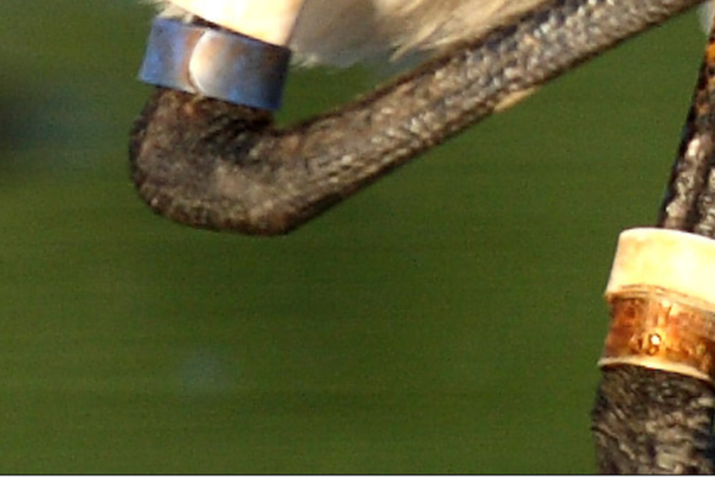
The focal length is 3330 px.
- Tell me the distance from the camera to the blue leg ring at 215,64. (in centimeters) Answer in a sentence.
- The blue leg ring at 215,64 is at a depth of 43.2 centimeters.
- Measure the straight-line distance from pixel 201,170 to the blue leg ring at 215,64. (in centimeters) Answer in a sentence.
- The real-world distance between pixel 201,170 and the blue leg ring at 215,64 is approximately 1.8 centimeters.
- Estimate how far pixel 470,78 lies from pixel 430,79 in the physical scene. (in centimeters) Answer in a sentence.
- The straight-line distance between pixel 430,79 and pixel 470,78 is 0.6 centimeters.
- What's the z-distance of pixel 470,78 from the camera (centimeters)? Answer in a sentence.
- The camera is separated from pixel 470,78 by 42.6 centimeters.
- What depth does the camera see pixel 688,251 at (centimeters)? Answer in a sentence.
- The camera sees pixel 688,251 at a depth of 43.1 centimeters.
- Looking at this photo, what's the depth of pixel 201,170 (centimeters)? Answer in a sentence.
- Pixel 201,170 sits 44.3 centimeters from the camera.
